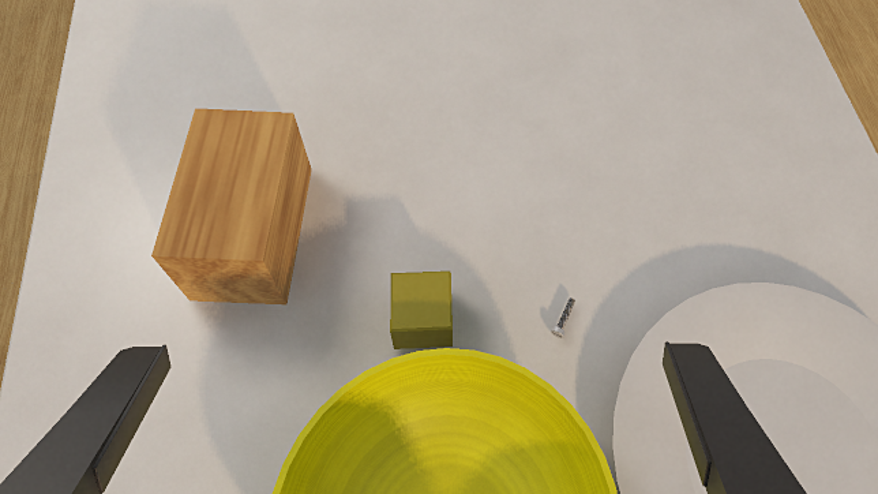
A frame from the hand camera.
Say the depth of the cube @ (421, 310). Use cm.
36.6

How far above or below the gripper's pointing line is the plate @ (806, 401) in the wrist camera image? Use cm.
19.3 down

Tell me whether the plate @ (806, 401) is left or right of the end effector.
right

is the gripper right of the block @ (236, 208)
Yes.

